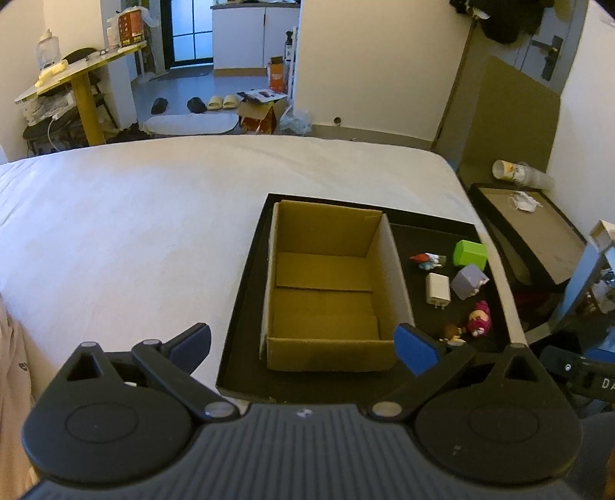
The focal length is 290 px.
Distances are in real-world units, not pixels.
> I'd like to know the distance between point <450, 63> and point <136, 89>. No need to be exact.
approximately 261 centimetres
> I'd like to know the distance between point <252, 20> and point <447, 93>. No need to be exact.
approximately 172 centimetres
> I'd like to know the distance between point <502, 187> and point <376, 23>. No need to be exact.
approximately 105 centimetres
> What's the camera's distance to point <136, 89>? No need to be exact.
approximately 203 centimetres
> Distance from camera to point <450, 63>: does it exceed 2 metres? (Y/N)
N
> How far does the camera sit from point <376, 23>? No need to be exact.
approximately 103 centimetres
